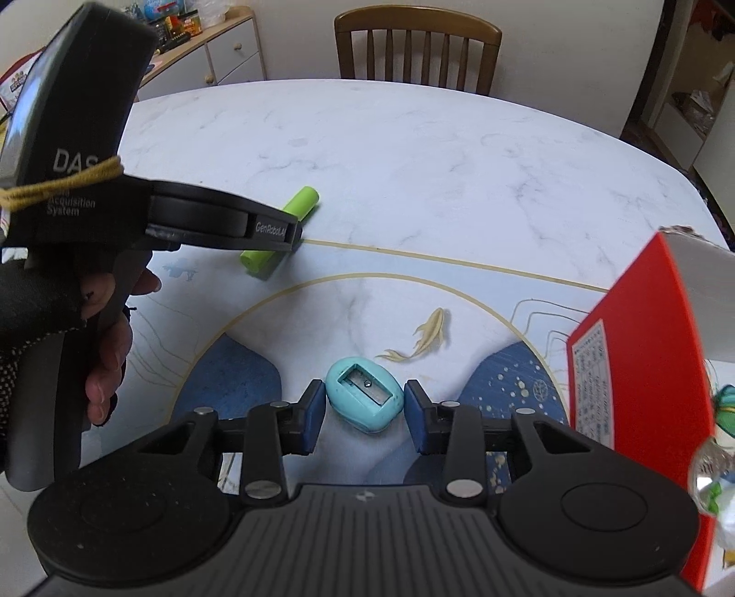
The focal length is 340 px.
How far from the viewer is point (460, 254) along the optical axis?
0.239m

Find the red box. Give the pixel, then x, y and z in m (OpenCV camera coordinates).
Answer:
(643, 368), at (0.123, 0.027, 0.112)

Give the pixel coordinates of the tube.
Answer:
(301, 202)

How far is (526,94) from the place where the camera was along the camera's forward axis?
2.890ft

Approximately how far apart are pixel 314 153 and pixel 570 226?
0.246 m

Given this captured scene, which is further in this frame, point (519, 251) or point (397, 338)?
point (519, 251)

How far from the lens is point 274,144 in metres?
0.321

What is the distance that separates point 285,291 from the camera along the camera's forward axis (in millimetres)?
227

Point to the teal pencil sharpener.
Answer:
[365,400]

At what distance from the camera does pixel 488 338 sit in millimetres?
204

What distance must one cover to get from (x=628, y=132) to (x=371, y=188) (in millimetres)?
2768

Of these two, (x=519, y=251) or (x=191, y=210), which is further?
(x=519, y=251)

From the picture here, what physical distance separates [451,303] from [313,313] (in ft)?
0.292

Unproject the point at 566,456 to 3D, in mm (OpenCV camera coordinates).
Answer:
(44, 33, 61)

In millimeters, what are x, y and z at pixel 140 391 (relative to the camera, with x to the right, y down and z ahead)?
(-150, 57, 190)

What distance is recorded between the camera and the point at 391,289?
22.5 centimetres

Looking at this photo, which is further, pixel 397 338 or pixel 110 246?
pixel 397 338

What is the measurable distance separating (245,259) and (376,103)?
0.885 ft

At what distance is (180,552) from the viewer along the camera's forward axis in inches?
1.43

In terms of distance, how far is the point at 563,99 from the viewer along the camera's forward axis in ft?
2.786
